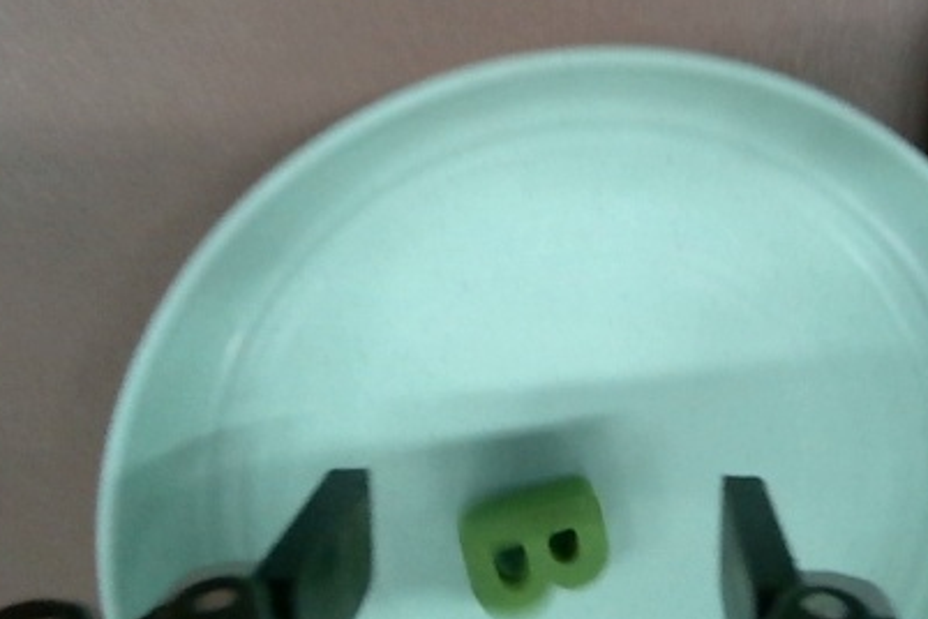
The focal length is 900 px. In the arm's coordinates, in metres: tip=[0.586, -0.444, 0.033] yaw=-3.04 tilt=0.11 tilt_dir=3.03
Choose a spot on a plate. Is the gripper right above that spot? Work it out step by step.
Plate: pixel (594, 239)
Spot straight below the gripper: (539, 486)
Error right in the picture ≈ 0.012 m
Error up in the picture ≈ 0.052 m
Picture right, in the arm's axes = (cos(yaw), sin(yaw)) = (cos(-3.04), sin(-3.04)) = (-0.995, -0.101)
Picture up, in the arm's axes = (-sin(yaw), cos(yaw)) = (0.101, -0.995)
Move = error right * picture right + error up * picture up = 0.012 * (-0.995, -0.101) + 0.052 * (0.101, -0.995) = (-0.007, -0.053) m
Target = tip + move = (0.586, -0.444) + (-0.007, -0.053) = (0.579, -0.497) m
Length of the move = sqrt((-0.007)^2 + (-0.053)^2) = 0.053 m
Lined up (within 0.02 m)? 0.053 >= 0.02, so no
